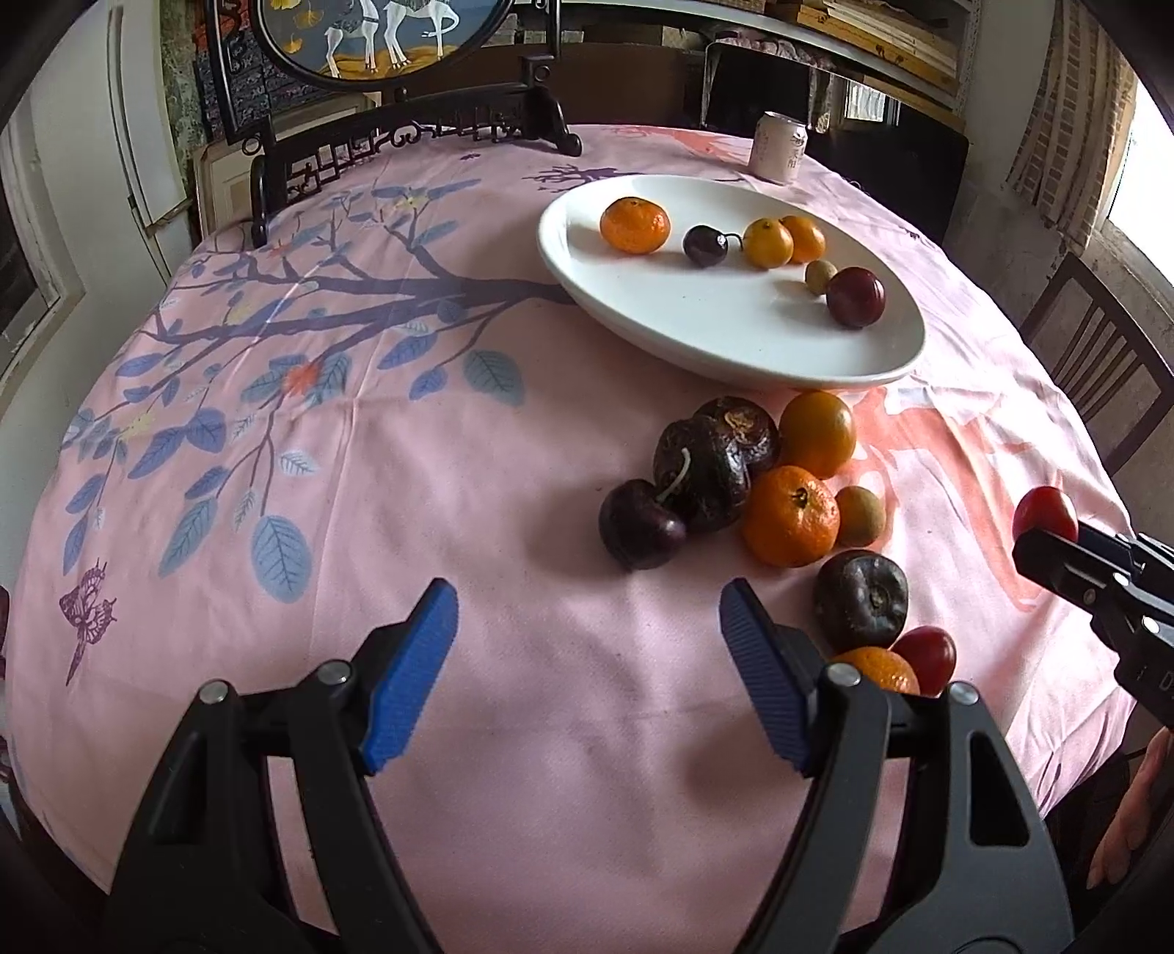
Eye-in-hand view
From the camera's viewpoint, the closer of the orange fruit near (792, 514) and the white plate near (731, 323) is the orange fruit.
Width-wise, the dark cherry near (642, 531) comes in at 3.0 cm.
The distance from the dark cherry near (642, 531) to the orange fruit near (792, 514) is 5.3 cm.
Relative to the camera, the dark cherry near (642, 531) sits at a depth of 14.3 cm.
